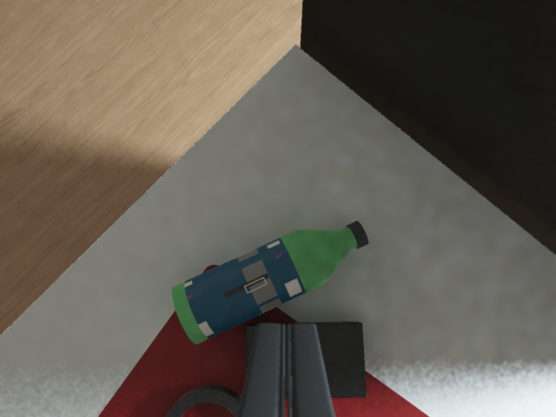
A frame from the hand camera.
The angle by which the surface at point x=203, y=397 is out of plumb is 90°.
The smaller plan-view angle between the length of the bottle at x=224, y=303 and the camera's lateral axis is 25°.
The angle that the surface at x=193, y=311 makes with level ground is 3°.
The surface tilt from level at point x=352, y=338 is 0°.
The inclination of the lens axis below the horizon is 78°.
